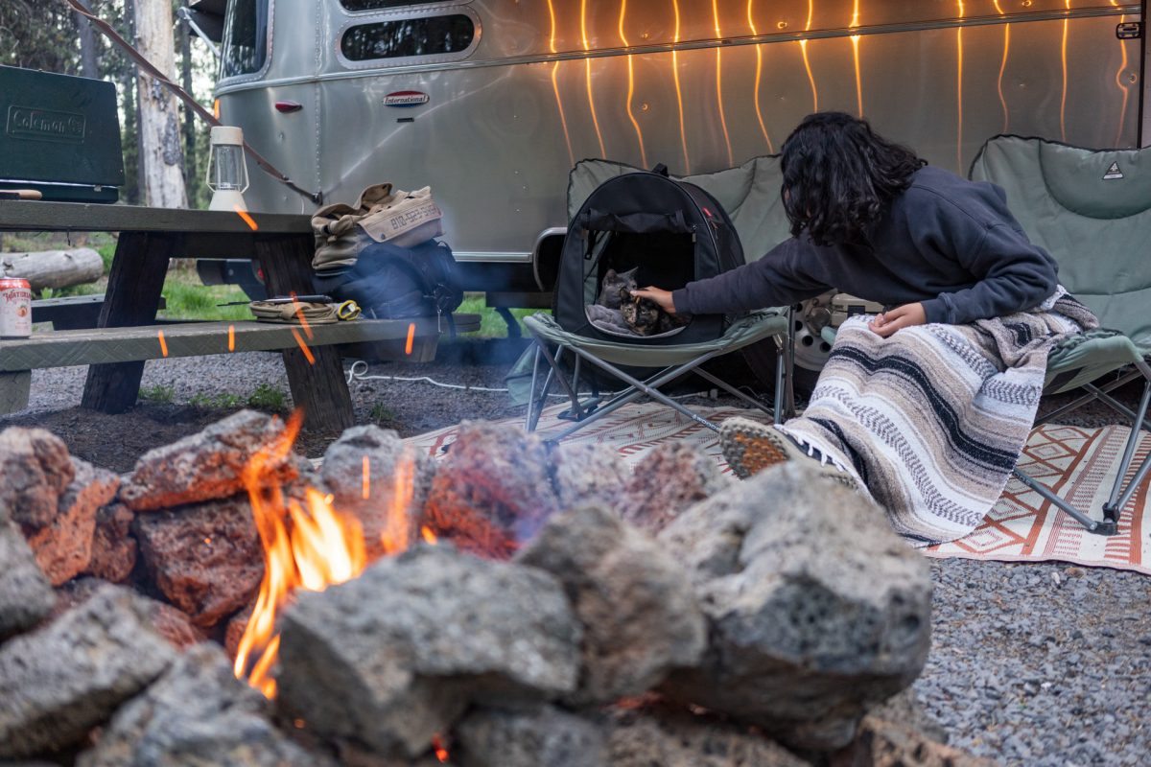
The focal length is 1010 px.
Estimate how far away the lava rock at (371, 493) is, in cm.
134.0
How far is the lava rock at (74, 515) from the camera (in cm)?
123.2
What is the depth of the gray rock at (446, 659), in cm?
87.6
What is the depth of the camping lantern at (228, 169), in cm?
403.9
